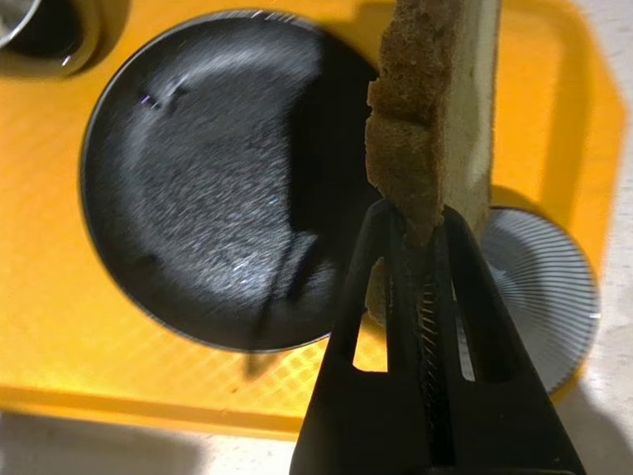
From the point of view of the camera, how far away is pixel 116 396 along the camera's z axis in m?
0.354

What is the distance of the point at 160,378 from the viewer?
35.4cm

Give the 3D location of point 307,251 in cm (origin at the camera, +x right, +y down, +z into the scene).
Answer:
(-0.5, 0.8, 33.8)

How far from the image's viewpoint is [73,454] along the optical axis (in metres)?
0.359

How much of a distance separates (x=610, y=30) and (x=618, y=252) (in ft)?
0.485

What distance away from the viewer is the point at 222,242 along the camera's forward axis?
339 mm

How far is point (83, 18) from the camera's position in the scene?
28.7 cm

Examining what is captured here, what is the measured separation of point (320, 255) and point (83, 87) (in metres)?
0.177

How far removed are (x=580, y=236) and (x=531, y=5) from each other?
14.8cm

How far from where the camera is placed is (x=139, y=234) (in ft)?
1.102

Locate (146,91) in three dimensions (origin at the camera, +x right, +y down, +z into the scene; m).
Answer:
(-0.099, -0.087, 0.328)

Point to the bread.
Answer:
(433, 83)

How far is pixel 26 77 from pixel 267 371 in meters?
0.221

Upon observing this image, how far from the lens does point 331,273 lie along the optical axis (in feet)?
1.111

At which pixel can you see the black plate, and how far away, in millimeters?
[210,183], 336 millimeters

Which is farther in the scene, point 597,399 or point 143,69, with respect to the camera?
point 597,399

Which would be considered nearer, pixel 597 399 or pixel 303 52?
pixel 303 52

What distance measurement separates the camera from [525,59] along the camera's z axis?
0.341m
